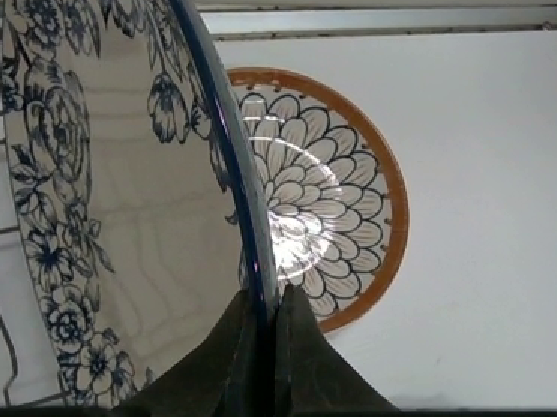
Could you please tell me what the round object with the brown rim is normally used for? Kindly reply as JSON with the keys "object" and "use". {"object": "plate", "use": "serving or holding food"}
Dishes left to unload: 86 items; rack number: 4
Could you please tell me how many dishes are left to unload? There are 86 items left to unload.
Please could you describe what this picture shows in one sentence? A dark gripper is at the edge of a large plate with a blue floral border, and behind it a brown-rimmed plate with a petal pattern rests on a white surface.
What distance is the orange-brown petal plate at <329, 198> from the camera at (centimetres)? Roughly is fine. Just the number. 46
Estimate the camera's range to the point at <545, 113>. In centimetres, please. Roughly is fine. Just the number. 56
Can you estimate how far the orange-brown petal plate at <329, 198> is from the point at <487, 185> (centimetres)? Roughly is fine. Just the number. 15
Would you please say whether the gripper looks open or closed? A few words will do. Closed, or very nearly so.
